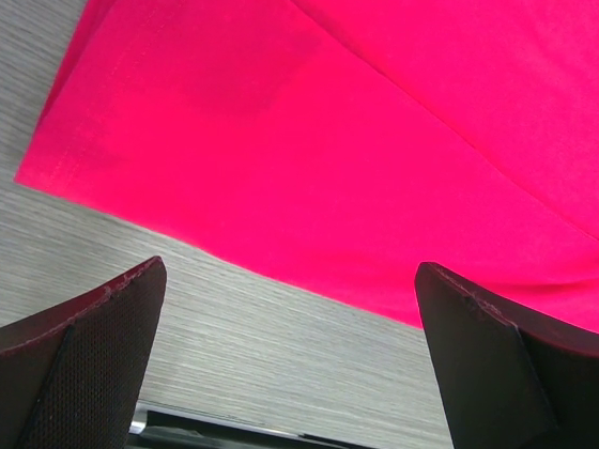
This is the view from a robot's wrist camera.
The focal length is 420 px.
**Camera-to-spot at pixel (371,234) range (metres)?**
0.264 m.

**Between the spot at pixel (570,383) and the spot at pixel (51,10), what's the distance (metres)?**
0.215 m.

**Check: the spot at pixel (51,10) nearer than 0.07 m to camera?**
No.

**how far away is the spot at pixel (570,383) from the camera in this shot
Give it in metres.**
0.066 m.

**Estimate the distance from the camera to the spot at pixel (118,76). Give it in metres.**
0.190 m.

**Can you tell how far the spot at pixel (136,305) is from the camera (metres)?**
0.120 m.

